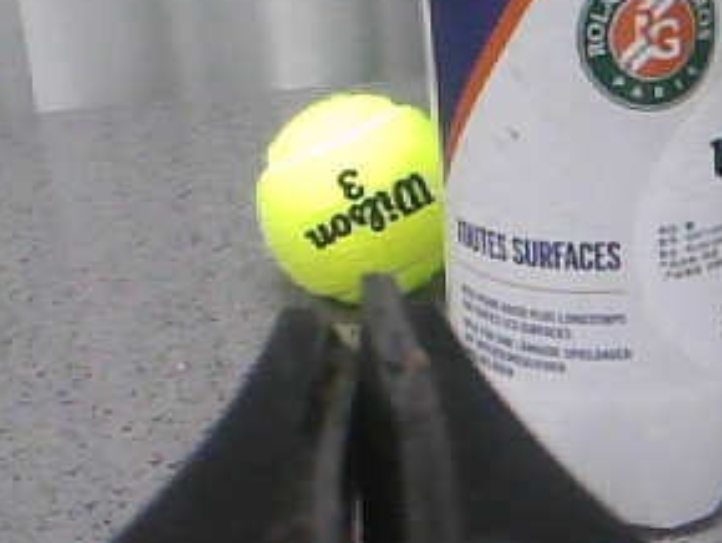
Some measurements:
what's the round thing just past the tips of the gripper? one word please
ball
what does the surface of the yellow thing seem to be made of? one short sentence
it seems to be covered in fuzzy felt.
How far from the camera would you say the point at (118, 491) is in centimeters? A rough figure will do.
The estimated depth of the point at (118, 491) from the camera is 32 centimeters.
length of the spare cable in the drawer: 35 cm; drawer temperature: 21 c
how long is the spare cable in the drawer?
35 cm
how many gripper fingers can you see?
two fingers
Give me the range from the camera to the point at (275, 354). Answer in centimeters. A rough figure will do.
The depth at the point at (275, 354) is 11 centimeters.
